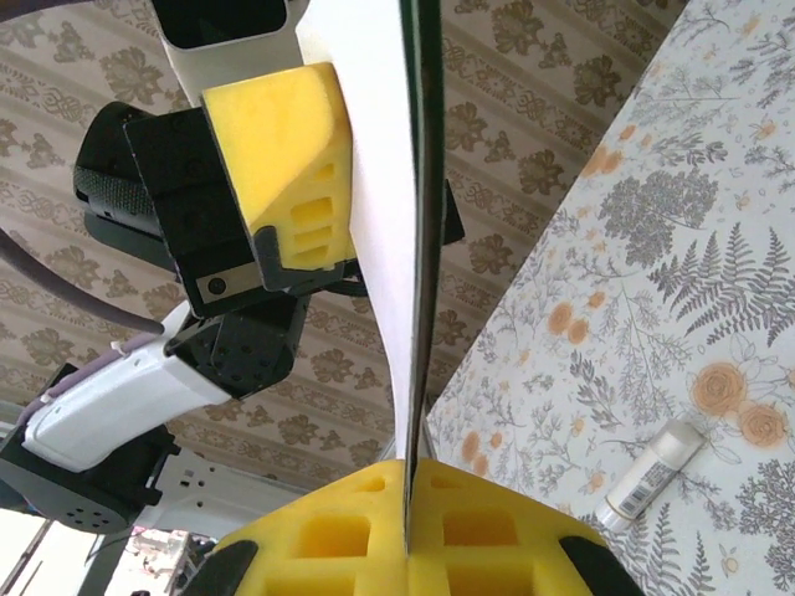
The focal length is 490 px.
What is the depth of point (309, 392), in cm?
81.7
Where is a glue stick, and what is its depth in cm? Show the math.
Pixel: (646, 476)
Edge pixels: (603, 525), (692, 425)
Span in the image = √((692 − 603)² + (525 − 425)²) = 134 px
Actual span ≈ 10.2 cm
Distance from the camera = focal length × actual span ÷ span in the image = 490 × 10.2 ÷ 134 = 37.3 cm
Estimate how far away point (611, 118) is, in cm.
69.7
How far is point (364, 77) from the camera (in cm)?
7.2
